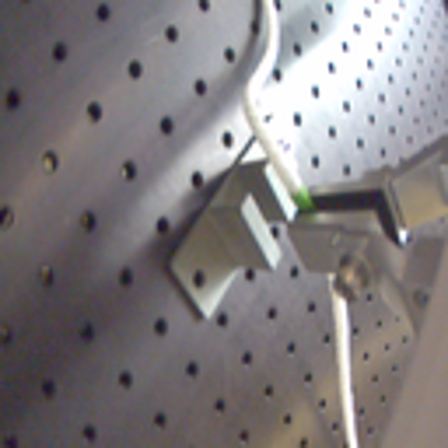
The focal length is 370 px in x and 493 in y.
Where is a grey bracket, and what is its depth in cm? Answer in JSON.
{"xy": [232, 232], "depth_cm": 17.1}
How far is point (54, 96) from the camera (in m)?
0.134
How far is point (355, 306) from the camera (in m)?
0.256
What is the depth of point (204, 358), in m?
0.179
